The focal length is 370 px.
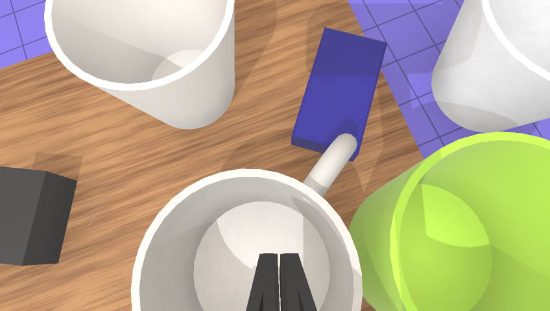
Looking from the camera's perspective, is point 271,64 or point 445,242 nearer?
point 445,242

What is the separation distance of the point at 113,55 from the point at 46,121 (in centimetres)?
7.7

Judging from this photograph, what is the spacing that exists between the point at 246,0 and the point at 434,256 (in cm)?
19.8

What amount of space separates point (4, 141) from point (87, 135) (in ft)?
0.172

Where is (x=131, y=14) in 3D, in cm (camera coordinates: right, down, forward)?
(-7.6, -7.5, 19.8)

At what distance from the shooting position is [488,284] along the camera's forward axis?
198 millimetres

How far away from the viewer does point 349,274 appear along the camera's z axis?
13.6cm

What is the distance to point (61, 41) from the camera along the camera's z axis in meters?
0.154

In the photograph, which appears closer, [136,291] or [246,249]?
[136,291]

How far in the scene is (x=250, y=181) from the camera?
14.9cm

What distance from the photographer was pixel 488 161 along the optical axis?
0.151 m

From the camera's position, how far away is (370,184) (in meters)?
0.217

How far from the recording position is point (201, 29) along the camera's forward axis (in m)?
0.218

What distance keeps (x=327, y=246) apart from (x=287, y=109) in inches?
3.44

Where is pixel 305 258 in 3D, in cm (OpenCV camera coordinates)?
(1.7, 5.7, 20.4)

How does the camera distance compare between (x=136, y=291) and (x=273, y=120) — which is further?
(x=273, y=120)

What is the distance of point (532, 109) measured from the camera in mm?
167
